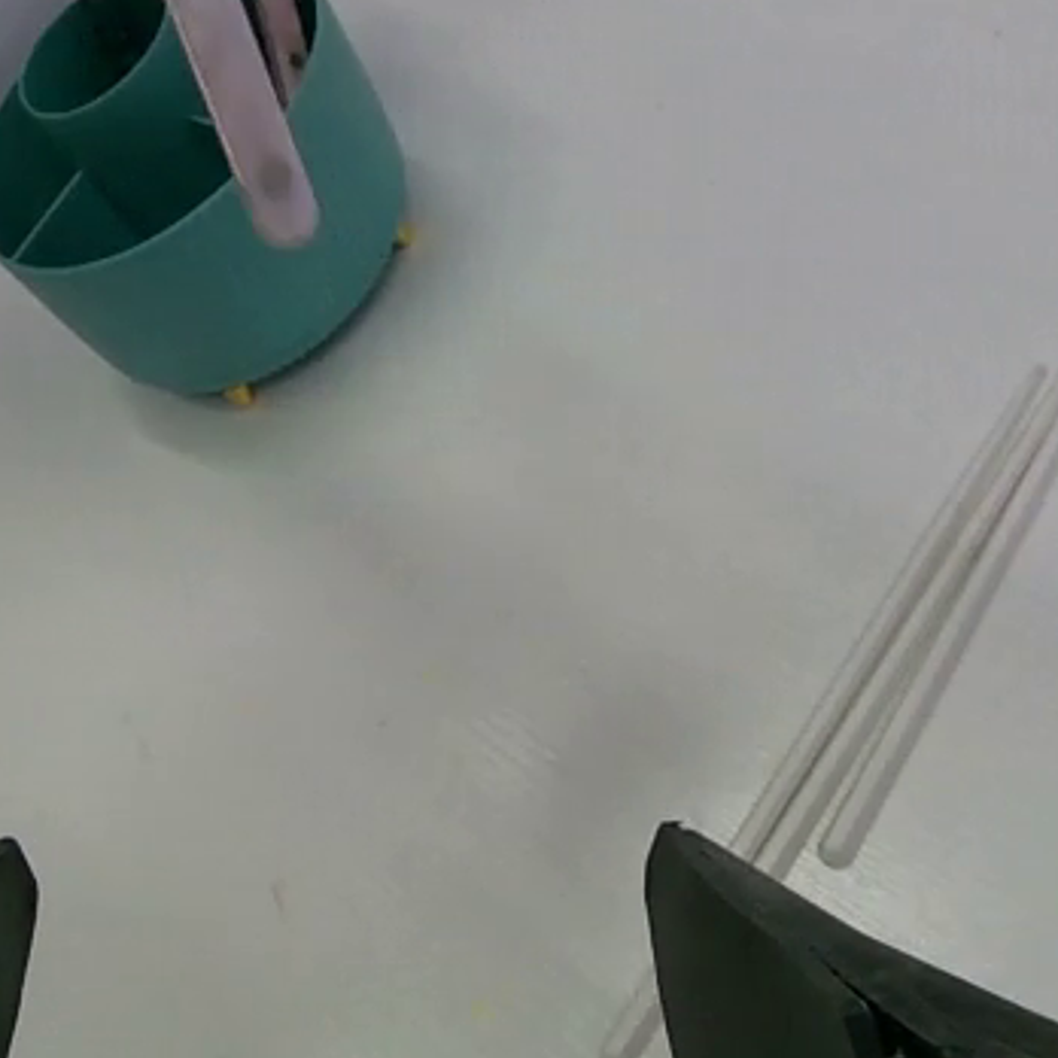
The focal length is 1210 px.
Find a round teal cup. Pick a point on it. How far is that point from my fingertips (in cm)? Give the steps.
Where the fingertips would meet: at (337, 861), depth ~ 14.9 cm
Round teal cup: at (208, 241), depth ~ 38.7 cm
Ahead = object depth - fingertip depth = 38.7 - 14.9 = 23.8 cm
Right of the fingertips ~ -5.0 cm
Down from the fingertips ~ -16.9 cm
Distance = sqrt(ahead**2 + right**2 + down**2) = sqrt(23.8**2 + (-5.0)**2 + (-16.9)**2) = 29.6 cm
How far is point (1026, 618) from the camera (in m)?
0.318
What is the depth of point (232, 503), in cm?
45.4
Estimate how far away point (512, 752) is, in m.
0.367
